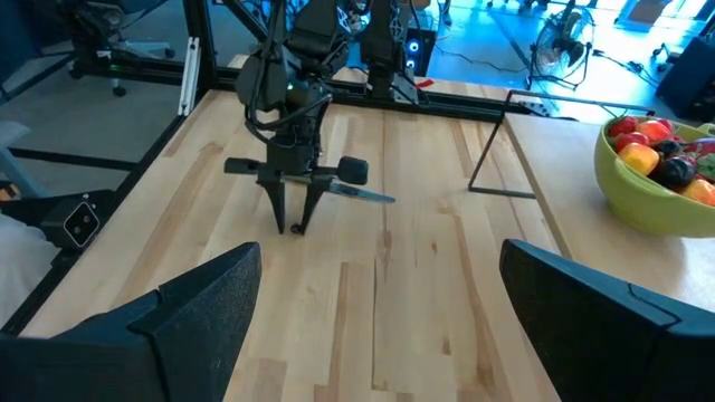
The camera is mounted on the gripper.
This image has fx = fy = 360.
jaw tips to the red berry at (623, 126) forward along the gripper's pointing direction: 11 inches
the red berry at (623, 126) L/R of the gripper: right
